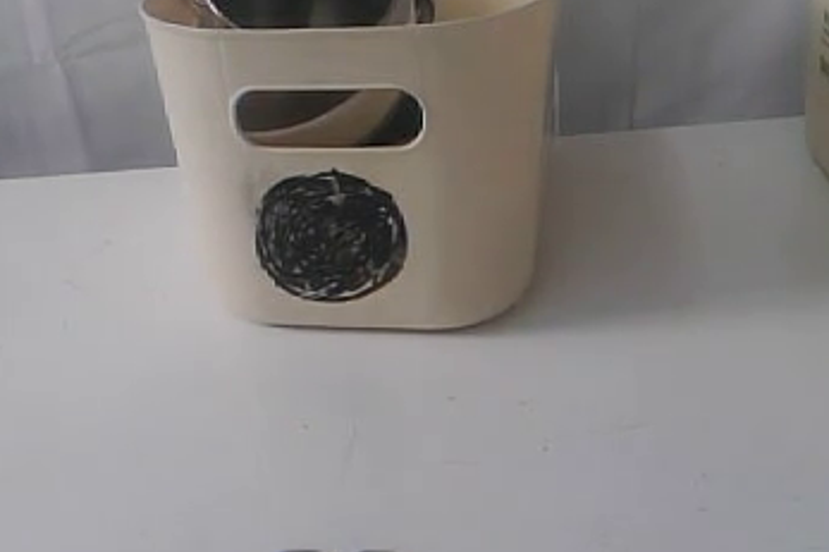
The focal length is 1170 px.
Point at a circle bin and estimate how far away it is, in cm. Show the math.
Location: (409, 235)
Edge pixels: (168, 111), (548, 111)
Size in the image = 548 - 168 = 380 px
Real size ≈ 15.8 cm
Depth = focal length · real size / size in the image = 1170 · 15.8 / 380 = 48.6 cm
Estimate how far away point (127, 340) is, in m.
0.547
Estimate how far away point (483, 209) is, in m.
0.488
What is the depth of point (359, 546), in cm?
40.6
